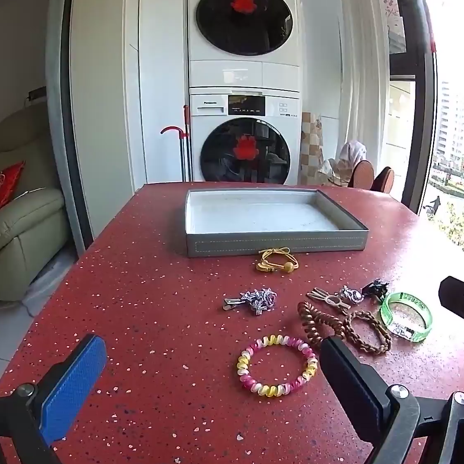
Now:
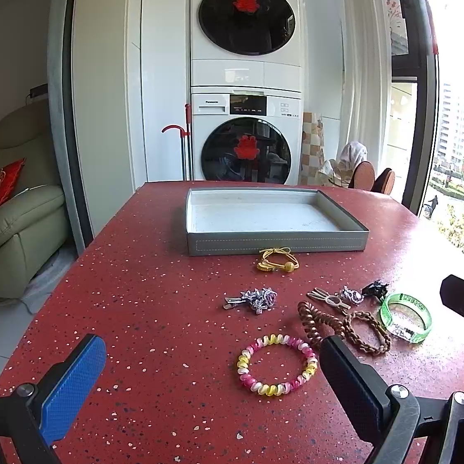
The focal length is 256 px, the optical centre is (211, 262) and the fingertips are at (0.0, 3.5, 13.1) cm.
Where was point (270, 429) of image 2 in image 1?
[270, 430]
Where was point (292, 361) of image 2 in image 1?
[292, 361]
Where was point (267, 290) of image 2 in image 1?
[267, 290]
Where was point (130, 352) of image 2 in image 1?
[130, 354]
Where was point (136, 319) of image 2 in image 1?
[135, 321]
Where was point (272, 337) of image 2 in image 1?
[272, 338]
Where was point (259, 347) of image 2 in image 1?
[259, 348]
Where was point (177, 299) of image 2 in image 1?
[176, 300]
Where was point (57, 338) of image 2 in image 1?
[57, 340]
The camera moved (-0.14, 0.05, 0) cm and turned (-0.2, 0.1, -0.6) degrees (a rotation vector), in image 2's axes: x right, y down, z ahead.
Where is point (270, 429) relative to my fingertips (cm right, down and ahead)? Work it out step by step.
Match in image 1: (270, 430)
Lens distortion: too large to triangulate
Depth: about 15.7 cm
Right of the camera: about 4.4 cm
Down from the camera: about 12.4 cm
From the fingertips = (right, down, depth) - fingertips = (4.4, 12.4, 15.7) - (0.0, 3.5, 13.1) = (4.4, 8.9, 2.6) cm
If I closed now, would that point be between the fingertips? no
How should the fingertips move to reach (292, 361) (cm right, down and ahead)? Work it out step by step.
Match in image 1: (292, 361)
Lens distortion: too large to triangulate
Depth: about 21.0 cm
Right of the camera: about 7.4 cm
Down from the camera: about 8.9 cm
From the fingertips = (right, down, depth) - fingertips = (7.4, 8.9, 21.0) - (0.0, 3.5, 13.1) = (7.4, 5.4, 7.9) cm
If I closed now, would that point be between the fingertips? no
